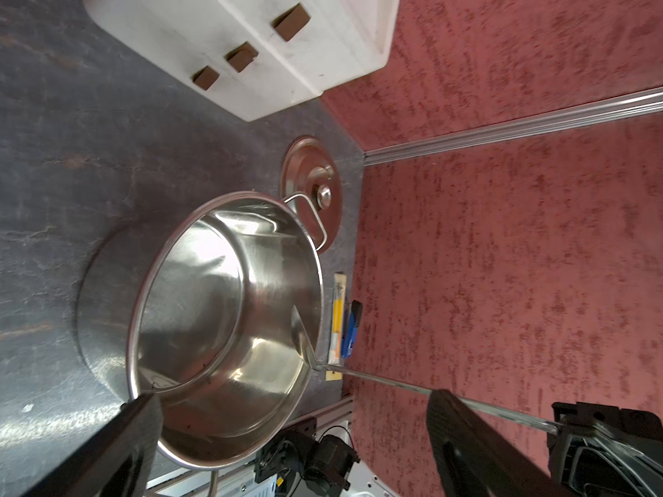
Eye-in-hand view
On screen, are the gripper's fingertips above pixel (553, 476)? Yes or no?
Yes.
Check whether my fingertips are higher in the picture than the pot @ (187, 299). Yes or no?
No.
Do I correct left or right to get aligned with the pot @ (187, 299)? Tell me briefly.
From what I can see, left.
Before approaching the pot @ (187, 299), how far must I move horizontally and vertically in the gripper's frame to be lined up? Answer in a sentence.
The gripper should go 0.160 m to the left and 0.167 m down.
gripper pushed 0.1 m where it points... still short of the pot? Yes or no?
Yes.
